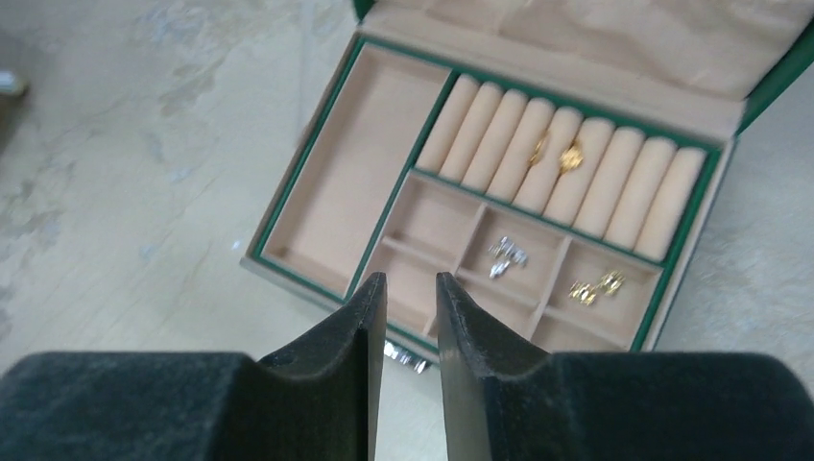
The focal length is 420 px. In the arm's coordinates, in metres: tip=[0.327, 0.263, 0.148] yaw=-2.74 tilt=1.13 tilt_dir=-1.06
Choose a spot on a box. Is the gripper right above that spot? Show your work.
Box: pixel (369, 213)
Spot straight below the gripper: (458, 303)
Offset right in the picture ≈ -0.049 m
Offset up in the picture ≈ 0.053 m
Picture right, in the arm's axes = (cos(yaw), sin(yaw)) = (cos(-2.74), sin(-2.74)) = (-0.920, -0.391)
Picture up, in the arm's axes = (-sin(yaw), cos(yaw)) = (0.391, -0.920)
Move = offset right · picture right + offset up · picture up = -0.049 · (-0.920, -0.391) + 0.053 · (0.391, -0.920) = (0.066, -0.030) m
Target = tip + move = (0.327, 0.263) + (0.066, -0.030) = (0.393, 0.233) m
Length of the move = √(0.066² + (-0.030)²) = 0.072 m
Lined up (within 0.02 m)? 0.072 ≥ 0.02, so no
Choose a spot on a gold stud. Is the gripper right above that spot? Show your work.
Gold stud: pixel (584, 290)
Spot straight below the gripper: (458, 303)
Offset right in the picture ≈ 0.073 m
Offset up in the picture ≈ 0.003 m
Picture right, in the arm's axes = (cos(yaw), sin(yaw)) = (cos(-2.74), sin(-2.74)) = (-0.920, -0.391)
Picture up, in the arm's axes = (-sin(yaw), cos(yaw)) = (0.391, -0.920)
Move = offset right · picture right + offset up · picture up = 0.073 · (-0.920, -0.391) + 0.003 · (0.391, -0.920) = (-0.066, -0.031) m
Target = tip + move = (0.327, 0.263) + (-0.066, -0.031) = (0.261, 0.232) m
Length of the move = √((-0.066)² + (-0.031)²) = 0.073 m
Lined up (within 0.02 m)? 0.073 ≥ 0.02, so no
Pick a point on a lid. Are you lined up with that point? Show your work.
Lid: pixel (707, 55)
Spot straight below the gripper: (458, 303)
Offset right in the picture ≈ 0.133 m
Offset up in the picture ≈ 0.109 m
Picture right, in the arm's axes = (cos(yaw), sin(yaw)) = (cos(-2.74), sin(-2.74)) = (-0.920, -0.391)
Picture up, in the arm's axes = (-sin(yaw), cos(yaw)) = (0.391, -0.920)
Move = offset right · picture right + offset up · picture up = 0.133 · (-0.920, -0.391) + 0.109 · (0.391, -0.920) = (-0.080, -0.152) m
Target = tip + move = (0.327, 0.263) + (-0.080, -0.152) = (0.247, 0.111) m
Length of the move = √((-0.080)² + (-0.152)²) = 0.172 m
Lined up (within 0.02 m)? 0.172 ≥ 0.02, so no
